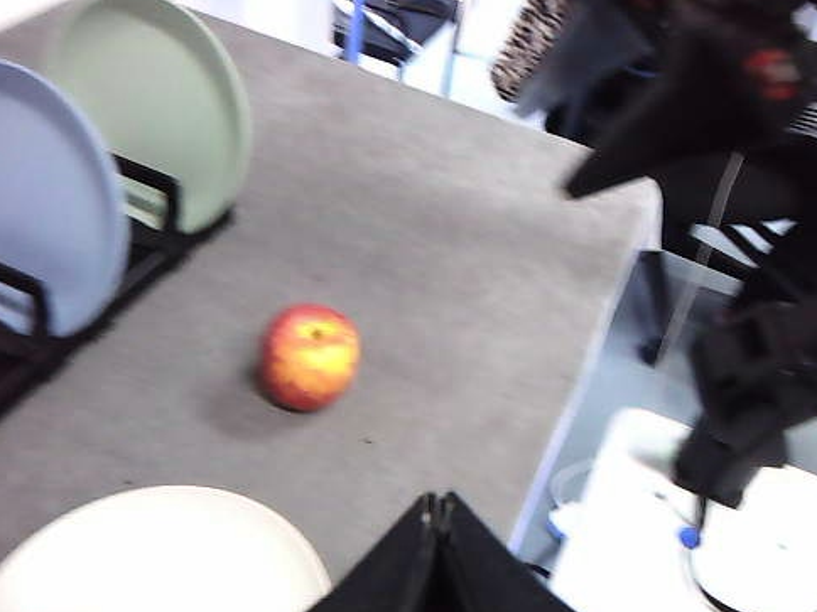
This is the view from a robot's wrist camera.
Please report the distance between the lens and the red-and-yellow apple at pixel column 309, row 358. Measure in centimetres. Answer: Roughly 54.5 cm.
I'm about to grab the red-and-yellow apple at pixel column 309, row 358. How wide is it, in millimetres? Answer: It's about 72 mm across.
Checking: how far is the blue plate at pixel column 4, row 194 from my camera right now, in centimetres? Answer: Somewhere near 56.7 cm.
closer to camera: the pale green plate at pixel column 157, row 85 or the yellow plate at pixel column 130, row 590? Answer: It looks like the yellow plate is nearer.
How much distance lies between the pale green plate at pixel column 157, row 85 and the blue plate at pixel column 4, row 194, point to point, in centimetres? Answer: roughly 16.3 cm
